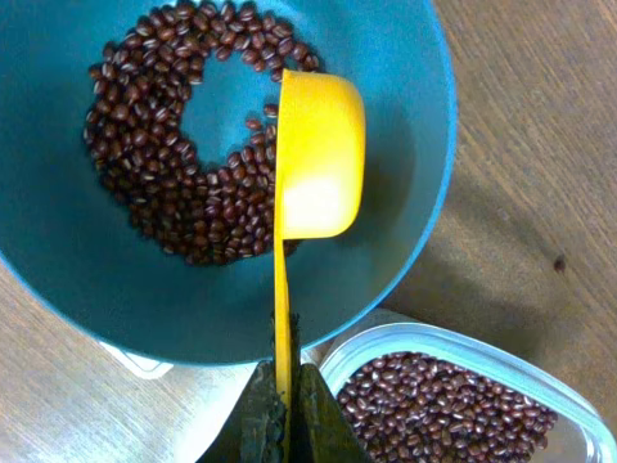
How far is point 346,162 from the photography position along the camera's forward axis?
141mm

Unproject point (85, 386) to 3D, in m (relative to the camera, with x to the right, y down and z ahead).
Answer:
(-0.149, 0.103, 0.271)

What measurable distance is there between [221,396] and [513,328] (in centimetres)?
19.6

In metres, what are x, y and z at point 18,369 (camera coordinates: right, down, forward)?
(-0.192, 0.091, 0.266)

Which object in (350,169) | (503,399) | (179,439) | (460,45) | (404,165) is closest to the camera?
(350,169)

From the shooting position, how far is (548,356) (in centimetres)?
27.9

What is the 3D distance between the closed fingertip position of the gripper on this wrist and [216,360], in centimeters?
7.3

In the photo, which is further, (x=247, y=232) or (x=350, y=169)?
(x=247, y=232)

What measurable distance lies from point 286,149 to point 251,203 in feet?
0.227

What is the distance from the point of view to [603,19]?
0.753ft

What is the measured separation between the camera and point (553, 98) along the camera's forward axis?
0.238 meters

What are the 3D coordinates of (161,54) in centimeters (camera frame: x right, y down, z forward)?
(-6.6, -7.9, 18.4)

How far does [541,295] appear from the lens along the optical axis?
0.268m

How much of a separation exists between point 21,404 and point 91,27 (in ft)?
0.817

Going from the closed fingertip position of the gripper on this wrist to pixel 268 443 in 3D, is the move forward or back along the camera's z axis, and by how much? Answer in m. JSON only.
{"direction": "back", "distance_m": 0.034}

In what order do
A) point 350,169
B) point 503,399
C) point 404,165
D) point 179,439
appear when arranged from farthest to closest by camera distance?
point 179,439, point 503,399, point 404,165, point 350,169

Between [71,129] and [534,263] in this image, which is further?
[534,263]

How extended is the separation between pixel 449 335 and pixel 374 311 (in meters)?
0.069

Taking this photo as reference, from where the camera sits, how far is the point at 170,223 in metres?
0.200

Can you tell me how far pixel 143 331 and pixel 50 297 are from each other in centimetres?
3.6

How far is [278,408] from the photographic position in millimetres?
72

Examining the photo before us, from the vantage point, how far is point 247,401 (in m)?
0.072

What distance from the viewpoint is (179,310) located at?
0.182 metres

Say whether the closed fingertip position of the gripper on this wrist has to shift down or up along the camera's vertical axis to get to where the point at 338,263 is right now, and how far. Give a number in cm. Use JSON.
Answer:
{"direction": "up", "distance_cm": 2.1}

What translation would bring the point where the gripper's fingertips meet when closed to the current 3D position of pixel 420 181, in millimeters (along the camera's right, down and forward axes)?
(45, -53, 60)

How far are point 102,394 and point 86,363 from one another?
0.024m
